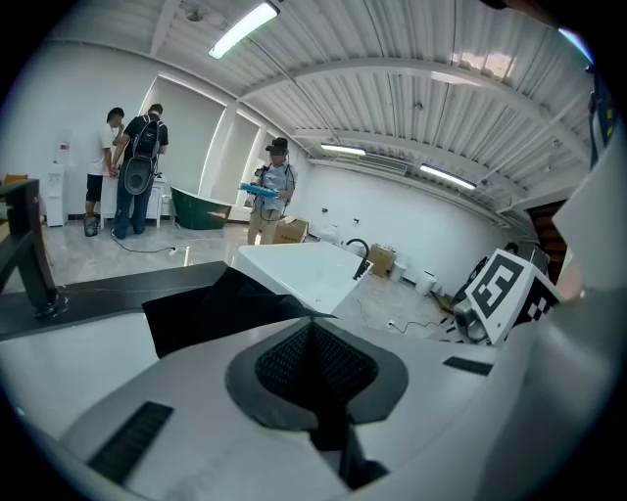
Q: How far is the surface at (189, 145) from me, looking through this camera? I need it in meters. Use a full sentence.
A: In this image, the depth of the surface at (189, 145) is roughly 2.03 m.
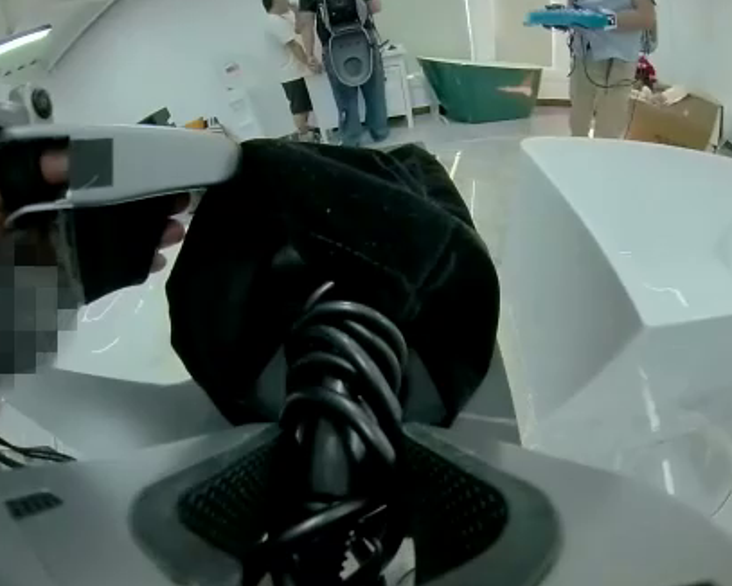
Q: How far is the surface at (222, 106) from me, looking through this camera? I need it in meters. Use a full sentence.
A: In this image, the depth of the surface at (222, 106) is roughly 2.78 m.
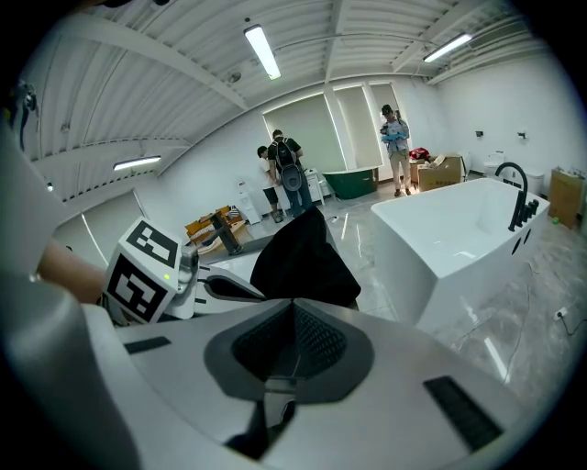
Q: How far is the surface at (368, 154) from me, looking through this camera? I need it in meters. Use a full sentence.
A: In this image, the depth of the surface at (368, 154) is roughly 3.05 m.
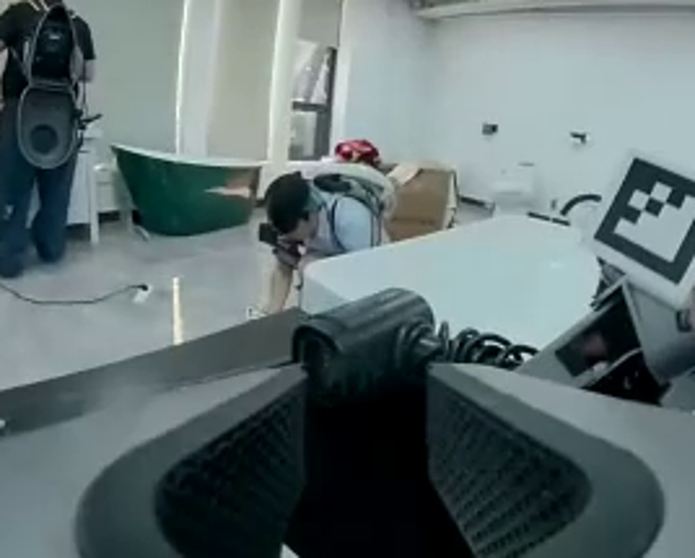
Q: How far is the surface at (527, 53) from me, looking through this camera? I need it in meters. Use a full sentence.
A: In this image, the depth of the surface at (527, 53) is roughly 3.85 m.
